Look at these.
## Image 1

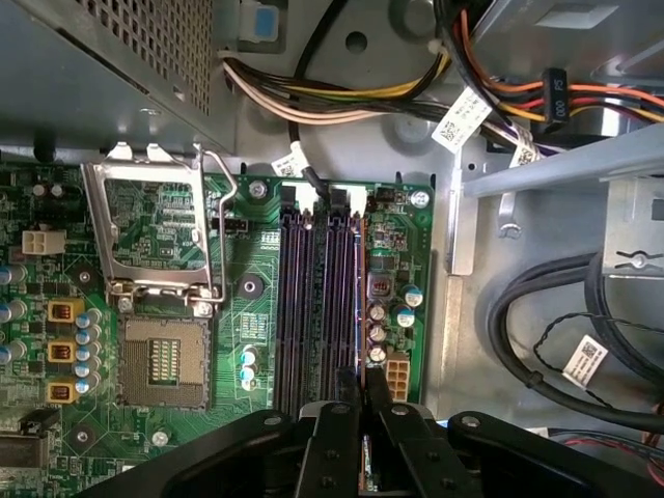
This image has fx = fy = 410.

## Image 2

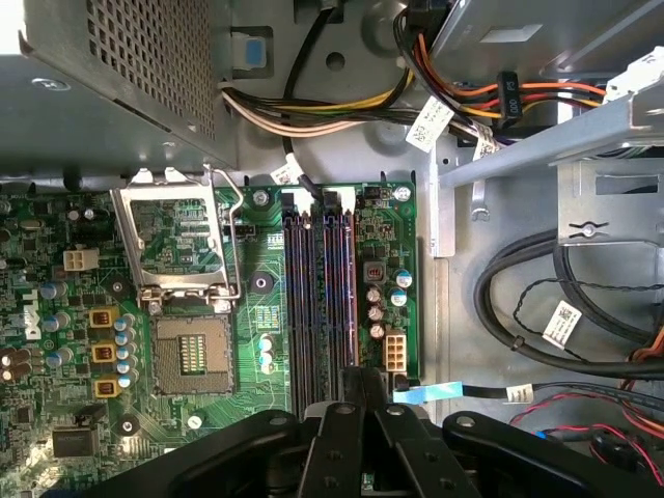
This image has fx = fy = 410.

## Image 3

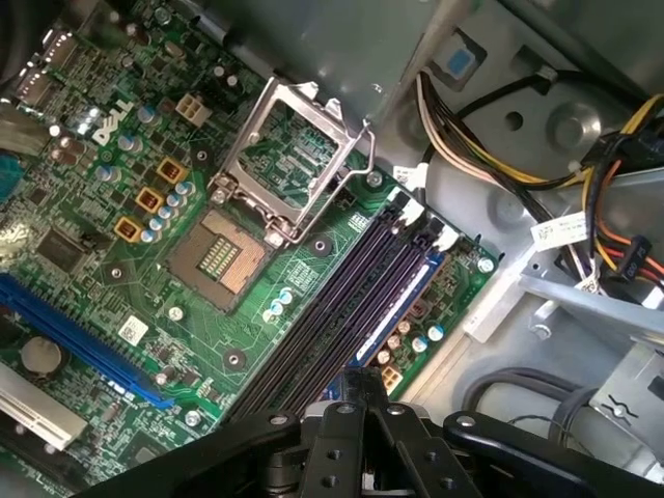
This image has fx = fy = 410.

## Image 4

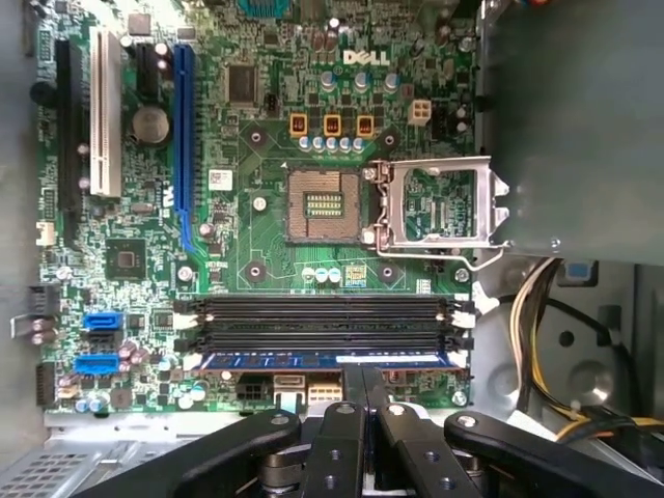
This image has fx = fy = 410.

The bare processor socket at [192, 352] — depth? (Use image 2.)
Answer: 21.5cm
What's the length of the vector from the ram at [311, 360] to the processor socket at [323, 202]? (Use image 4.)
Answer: 8.7cm
